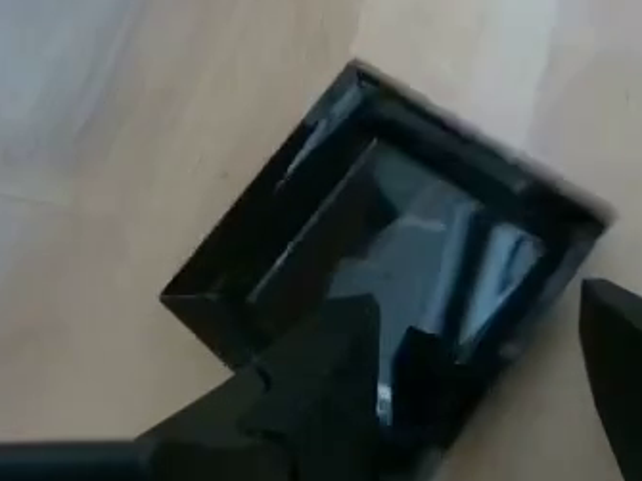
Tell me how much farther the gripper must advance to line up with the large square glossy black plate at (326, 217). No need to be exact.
Looks like 2 centimetres.
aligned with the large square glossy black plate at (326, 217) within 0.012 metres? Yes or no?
no
